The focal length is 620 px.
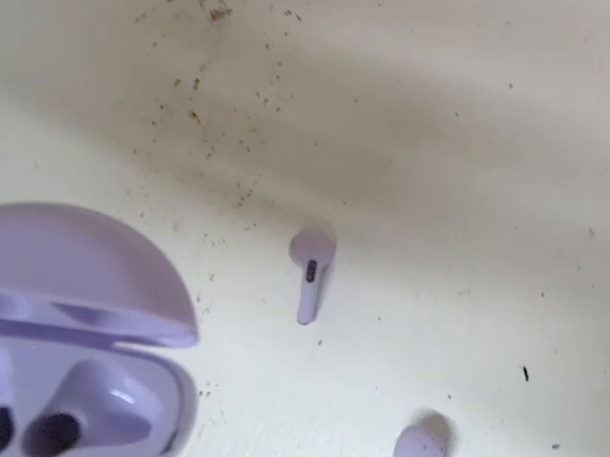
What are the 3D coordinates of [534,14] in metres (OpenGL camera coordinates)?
(0.086, 0.077, -0.219)

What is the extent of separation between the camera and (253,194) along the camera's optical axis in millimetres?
274

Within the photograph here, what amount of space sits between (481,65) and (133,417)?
6.53 inches

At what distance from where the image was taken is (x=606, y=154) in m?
0.20

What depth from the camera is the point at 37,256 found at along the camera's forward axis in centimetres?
11.4

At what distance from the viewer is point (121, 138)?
320mm

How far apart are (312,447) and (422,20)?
0.521ft

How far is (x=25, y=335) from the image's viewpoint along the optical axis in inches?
4.81

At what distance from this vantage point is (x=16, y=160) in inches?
13.91

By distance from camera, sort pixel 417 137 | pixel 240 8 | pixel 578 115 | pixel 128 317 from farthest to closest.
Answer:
1. pixel 240 8
2. pixel 417 137
3. pixel 578 115
4. pixel 128 317

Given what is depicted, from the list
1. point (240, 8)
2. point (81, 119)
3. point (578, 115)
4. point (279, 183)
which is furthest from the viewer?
point (81, 119)

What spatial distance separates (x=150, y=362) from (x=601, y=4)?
0.18 metres

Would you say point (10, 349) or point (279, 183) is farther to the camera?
point (279, 183)

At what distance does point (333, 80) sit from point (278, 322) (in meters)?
0.09

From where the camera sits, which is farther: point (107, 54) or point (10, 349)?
point (107, 54)

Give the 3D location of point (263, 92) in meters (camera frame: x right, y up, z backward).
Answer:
(-0.015, 0.055, -0.282)

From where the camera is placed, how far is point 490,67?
225mm

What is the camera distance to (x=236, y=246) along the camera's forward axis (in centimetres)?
27.3

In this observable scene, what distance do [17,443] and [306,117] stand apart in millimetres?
171

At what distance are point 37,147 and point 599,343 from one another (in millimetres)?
278

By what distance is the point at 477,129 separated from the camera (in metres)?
0.22

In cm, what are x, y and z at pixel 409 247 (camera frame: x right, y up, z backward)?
(3.9, -0.6, -23.0)

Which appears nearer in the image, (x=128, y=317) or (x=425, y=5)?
(x=128, y=317)
